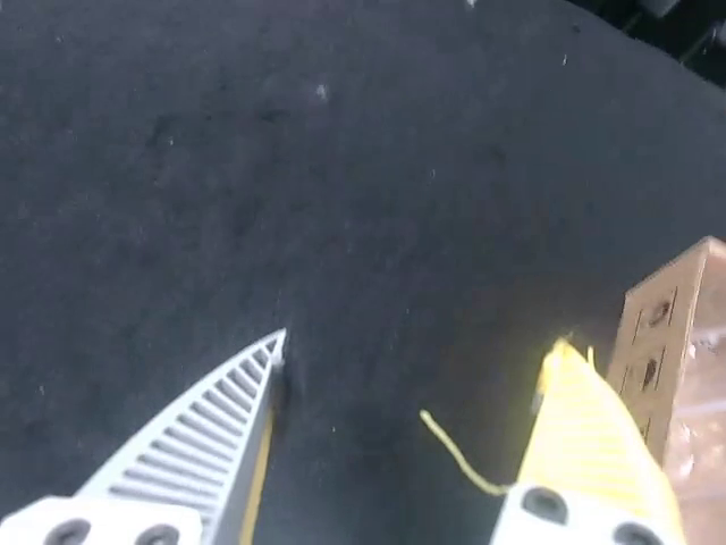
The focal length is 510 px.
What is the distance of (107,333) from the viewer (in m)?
0.192

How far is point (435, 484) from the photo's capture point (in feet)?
0.619

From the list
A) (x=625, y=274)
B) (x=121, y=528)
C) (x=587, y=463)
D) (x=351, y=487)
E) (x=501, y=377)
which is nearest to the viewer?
(x=121, y=528)

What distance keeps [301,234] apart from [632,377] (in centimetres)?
14.8

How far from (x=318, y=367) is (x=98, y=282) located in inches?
3.58

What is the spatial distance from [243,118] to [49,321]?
12.6 cm

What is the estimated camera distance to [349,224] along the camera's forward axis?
0.771 feet

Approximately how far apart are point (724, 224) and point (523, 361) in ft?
0.532

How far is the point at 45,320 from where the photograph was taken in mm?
189

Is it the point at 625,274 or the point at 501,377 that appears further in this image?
the point at 625,274

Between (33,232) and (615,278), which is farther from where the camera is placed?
(615,278)

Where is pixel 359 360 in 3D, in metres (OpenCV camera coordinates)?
(0.004, 0.037, 0.205)

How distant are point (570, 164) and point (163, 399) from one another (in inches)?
9.16

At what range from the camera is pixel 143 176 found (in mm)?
227

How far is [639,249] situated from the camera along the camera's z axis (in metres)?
0.261

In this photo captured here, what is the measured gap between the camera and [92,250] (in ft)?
0.676

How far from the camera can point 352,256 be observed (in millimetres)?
227

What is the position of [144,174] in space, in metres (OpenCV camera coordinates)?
(-0.090, -0.040, 0.227)

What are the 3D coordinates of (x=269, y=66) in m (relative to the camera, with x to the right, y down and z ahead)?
(-0.043, -0.106, 0.274)

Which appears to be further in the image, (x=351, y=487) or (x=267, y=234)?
(x=267, y=234)

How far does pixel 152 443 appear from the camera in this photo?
92 millimetres

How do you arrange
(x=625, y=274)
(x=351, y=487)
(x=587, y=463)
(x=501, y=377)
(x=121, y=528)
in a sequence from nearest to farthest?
(x=121, y=528) → (x=587, y=463) → (x=351, y=487) → (x=501, y=377) → (x=625, y=274)

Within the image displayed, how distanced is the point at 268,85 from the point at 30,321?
15.7 centimetres
